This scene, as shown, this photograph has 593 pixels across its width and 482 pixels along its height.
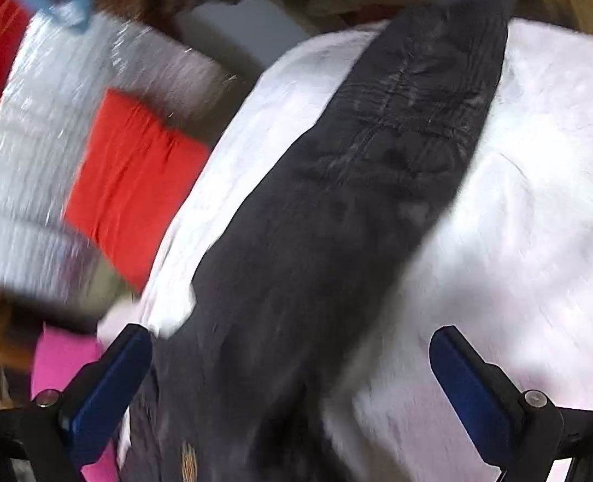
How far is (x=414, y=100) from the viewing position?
0.651 feet

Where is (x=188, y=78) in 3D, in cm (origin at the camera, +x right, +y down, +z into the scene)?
(-28.2, -42.3, 77.6)

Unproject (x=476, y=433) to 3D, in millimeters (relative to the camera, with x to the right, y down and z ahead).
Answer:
(52, 56, 76)

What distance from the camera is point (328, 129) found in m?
0.239

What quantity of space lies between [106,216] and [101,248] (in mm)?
101

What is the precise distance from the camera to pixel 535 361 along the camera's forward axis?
12.1 centimetres

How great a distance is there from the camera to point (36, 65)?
22.93 inches

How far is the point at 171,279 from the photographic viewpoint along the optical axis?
531 millimetres

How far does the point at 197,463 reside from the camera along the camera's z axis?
0.251m

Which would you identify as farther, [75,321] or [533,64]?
[75,321]

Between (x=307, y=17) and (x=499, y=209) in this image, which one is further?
(x=307, y=17)

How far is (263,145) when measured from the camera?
42.5cm

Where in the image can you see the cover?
[583, 225]

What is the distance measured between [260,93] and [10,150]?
0.751 meters

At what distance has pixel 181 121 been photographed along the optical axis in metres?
0.839

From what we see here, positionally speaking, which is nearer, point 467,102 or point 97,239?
point 467,102

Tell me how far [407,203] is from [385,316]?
0.233 ft

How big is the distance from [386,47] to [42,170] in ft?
3.082
